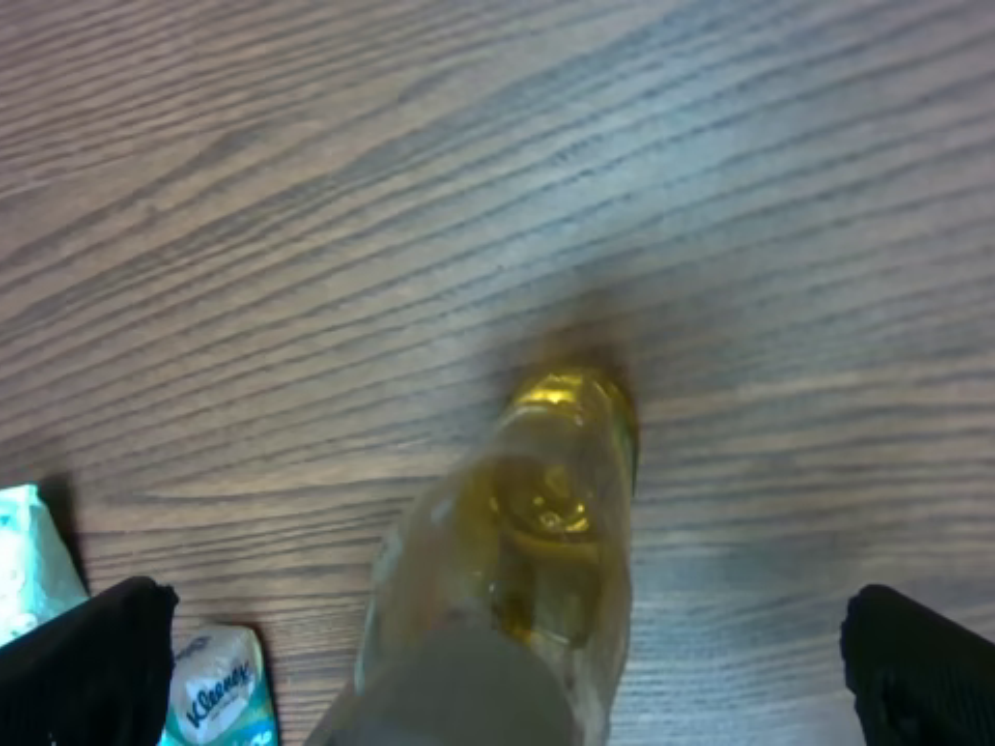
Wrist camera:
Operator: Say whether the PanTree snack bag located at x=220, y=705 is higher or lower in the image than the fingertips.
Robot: In the image, the PanTree snack bag located at x=220, y=705 appears lower than the fingertips.
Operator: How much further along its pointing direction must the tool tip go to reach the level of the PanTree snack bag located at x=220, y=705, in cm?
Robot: 8.8 centimetres ahead.
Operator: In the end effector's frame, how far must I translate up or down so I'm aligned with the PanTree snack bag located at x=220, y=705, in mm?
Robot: Shift 130 millimetres down.
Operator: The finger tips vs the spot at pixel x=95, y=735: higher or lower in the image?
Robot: The finger tips are higher in the image.
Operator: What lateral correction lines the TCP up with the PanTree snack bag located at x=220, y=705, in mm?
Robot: About 105 millimetres left.
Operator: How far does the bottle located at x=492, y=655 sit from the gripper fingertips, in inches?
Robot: 0.6 inches, roughly.
